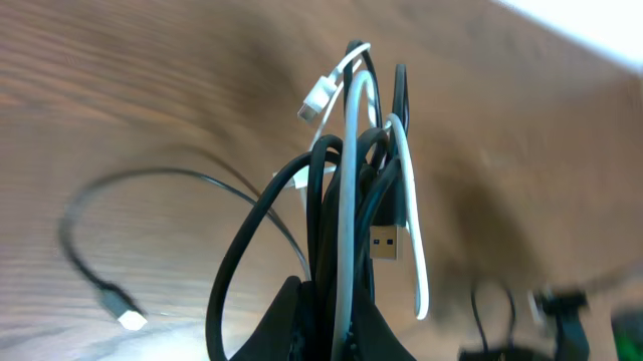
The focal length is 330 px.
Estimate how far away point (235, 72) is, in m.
0.360
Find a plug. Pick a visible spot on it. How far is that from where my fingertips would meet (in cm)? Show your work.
Where the fingertips would meet: at (320, 296), depth: about 9.5 cm
Plug: at (117, 301), depth: about 28.3 cm
Forward = object depth - fingertip depth = 28.3 - 9.5 = 18.8 cm
Right of the fingertips: about -18.0 cm
Down from the fingertips: about 7.2 cm
Straight-line distance = sqrt(forward^2 + right^2 + down^2) = sqrt(18.8^2 + (-18.0)^2 + 7.2^2) = 27.0 cm
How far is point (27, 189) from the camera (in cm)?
27.0
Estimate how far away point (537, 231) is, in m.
0.533
